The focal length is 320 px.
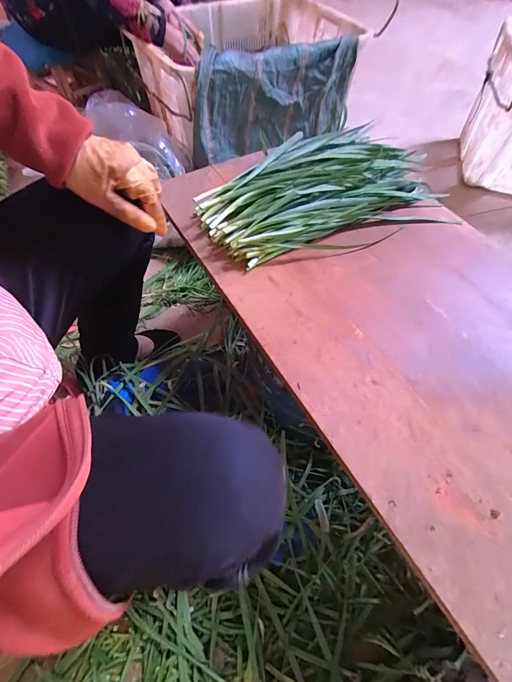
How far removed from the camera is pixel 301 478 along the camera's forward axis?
562 millimetres

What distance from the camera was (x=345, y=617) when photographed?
0.497 metres

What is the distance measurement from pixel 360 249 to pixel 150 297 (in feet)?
1.883

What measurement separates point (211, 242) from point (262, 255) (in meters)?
0.084

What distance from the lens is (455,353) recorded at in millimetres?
391

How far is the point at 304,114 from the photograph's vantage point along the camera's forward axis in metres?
0.996

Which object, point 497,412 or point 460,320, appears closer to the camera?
point 497,412

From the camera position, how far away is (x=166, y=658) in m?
0.487

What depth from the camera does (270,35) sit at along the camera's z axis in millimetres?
1094

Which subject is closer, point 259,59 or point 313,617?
point 313,617

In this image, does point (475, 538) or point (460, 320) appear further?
point (460, 320)

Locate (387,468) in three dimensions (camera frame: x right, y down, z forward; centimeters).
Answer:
(13.1, 12.7, 32.2)

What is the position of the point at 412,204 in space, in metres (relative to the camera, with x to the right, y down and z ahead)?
(0.263, -0.231, 0.543)

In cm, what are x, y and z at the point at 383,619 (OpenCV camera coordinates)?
(20.1, 44.1, 51.0)

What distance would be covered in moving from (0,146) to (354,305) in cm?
41.7

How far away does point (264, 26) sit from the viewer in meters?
1.062

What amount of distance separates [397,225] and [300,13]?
0.775m

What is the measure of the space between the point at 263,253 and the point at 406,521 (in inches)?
13.79

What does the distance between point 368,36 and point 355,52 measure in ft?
0.324

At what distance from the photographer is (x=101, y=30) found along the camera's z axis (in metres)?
0.848

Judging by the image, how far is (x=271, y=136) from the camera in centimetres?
102.2

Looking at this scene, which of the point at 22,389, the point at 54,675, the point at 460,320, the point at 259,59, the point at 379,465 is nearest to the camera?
the point at 22,389

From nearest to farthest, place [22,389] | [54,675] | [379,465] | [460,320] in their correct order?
[22,389] → [379,465] → [460,320] → [54,675]
